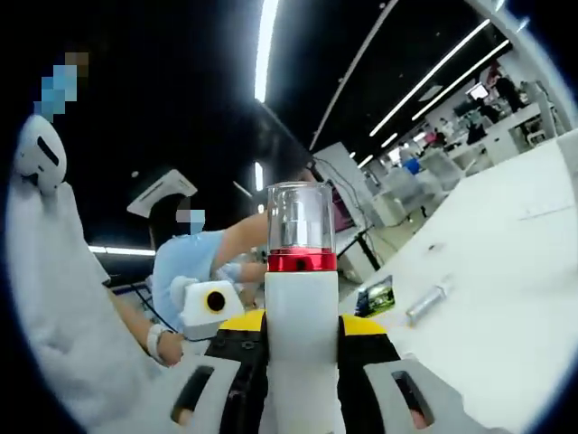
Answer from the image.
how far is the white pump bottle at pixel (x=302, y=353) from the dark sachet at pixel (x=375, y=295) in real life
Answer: 0.45 m
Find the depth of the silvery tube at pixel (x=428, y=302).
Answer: 0.27 m
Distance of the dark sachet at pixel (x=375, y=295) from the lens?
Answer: 0.47 m
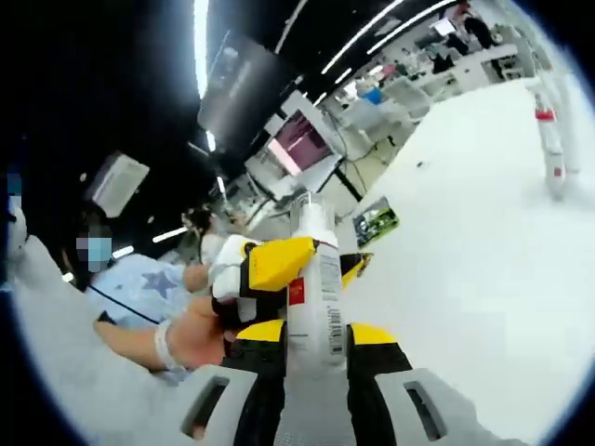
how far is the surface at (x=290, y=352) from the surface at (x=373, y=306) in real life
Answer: 0.25 m
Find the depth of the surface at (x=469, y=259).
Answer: 0.22 m
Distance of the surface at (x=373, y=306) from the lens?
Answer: 0.30 m
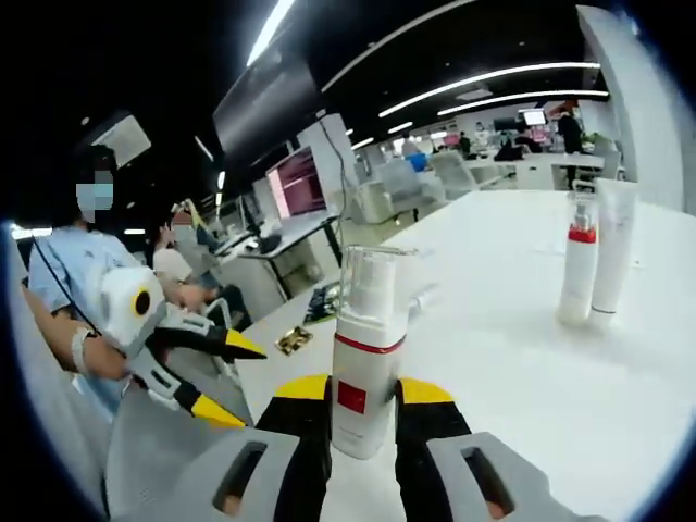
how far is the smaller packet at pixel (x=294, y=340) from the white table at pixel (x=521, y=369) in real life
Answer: 0.37 m
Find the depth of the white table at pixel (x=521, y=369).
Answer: 0.20 m
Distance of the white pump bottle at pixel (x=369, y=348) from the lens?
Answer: 0.09 m
